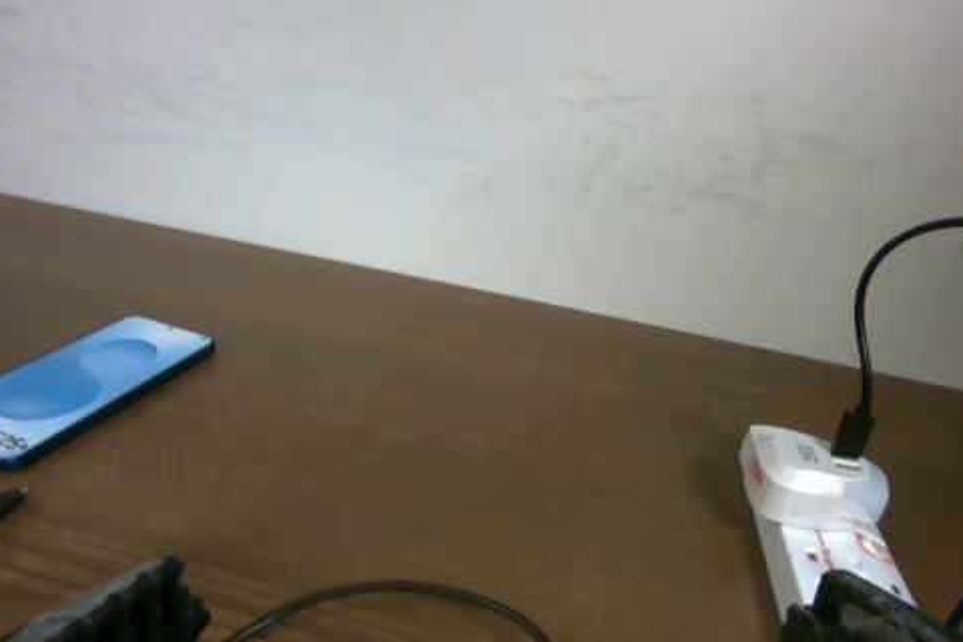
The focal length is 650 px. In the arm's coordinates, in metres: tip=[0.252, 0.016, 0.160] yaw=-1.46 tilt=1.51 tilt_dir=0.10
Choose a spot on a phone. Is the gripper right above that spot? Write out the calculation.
Phone: at (39, 404)
Going straight down, the gripper lands: below the image
Offset right in the image ≈ -0.245 m
Offset up in the image ≈ 0.244 m
Image right, in the arm's axes = (cos(yaw), sin(yaw)) = (cos(-1.46), sin(-1.46)) = (0.111, -0.994)
Image up, in the arm's axes = (-sin(yaw), cos(yaw)) = (0.994, 0.111)
Move = offset right * image right + offset up * image up = -0.245 * (0.111, -0.994) + 0.244 * (0.994, 0.111) = (0.215, 0.271) m
Goal = tip + move = (0.252, 0.016) + (0.215, 0.271) = (0.467, 0.287) m
Length of the move = sqrt(0.215^2 + 0.271^2) = 0.346 m
Lined up (within 0.02 m)? 0.346 >= 0.02, so no
